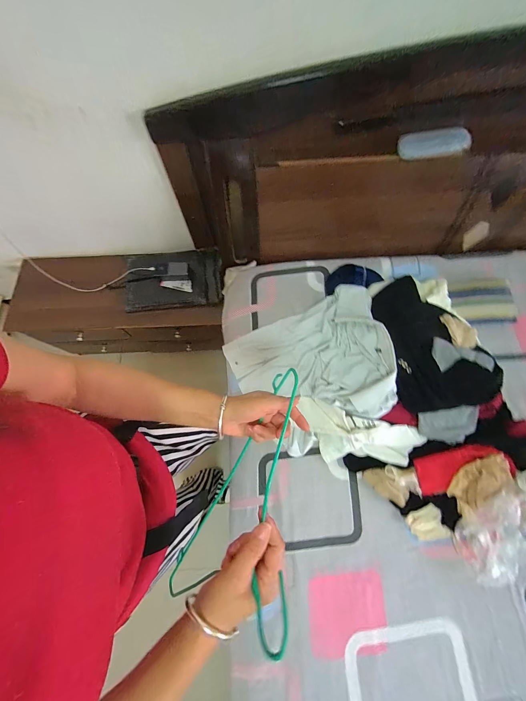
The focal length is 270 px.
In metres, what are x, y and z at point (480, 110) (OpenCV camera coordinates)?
(0.528, -0.583, 0.645)

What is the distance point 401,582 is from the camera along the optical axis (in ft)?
2.326

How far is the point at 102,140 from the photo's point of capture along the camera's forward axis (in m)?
0.731

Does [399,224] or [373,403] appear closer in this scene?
[373,403]

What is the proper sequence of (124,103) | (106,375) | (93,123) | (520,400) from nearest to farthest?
(106,375), (124,103), (93,123), (520,400)

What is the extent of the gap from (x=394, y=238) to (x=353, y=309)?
30.9 centimetres

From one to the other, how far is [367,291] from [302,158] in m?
0.430

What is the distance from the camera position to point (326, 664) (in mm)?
643

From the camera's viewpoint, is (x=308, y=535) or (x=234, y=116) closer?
(x=234, y=116)

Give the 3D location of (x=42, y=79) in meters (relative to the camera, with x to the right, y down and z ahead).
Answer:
(-0.487, -0.598, 0.586)

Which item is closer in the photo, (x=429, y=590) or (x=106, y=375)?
(x=106, y=375)

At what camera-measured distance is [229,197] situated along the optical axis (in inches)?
32.54

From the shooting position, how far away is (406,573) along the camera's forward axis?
2.324ft

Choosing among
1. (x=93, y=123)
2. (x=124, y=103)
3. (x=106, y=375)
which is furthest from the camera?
(x=93, y=123)

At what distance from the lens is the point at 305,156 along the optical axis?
0.721 meters

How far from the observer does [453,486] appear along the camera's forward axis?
69.8 cm

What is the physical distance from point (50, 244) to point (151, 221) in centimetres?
40.3

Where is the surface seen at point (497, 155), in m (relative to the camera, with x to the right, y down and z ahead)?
(0.630, -0.524, 0.712)

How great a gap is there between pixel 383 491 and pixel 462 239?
2.819 feet

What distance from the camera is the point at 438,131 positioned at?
2.263 feet

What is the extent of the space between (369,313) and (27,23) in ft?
3.172

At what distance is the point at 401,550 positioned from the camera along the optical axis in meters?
0.726

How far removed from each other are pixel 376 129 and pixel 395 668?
133.0 cm
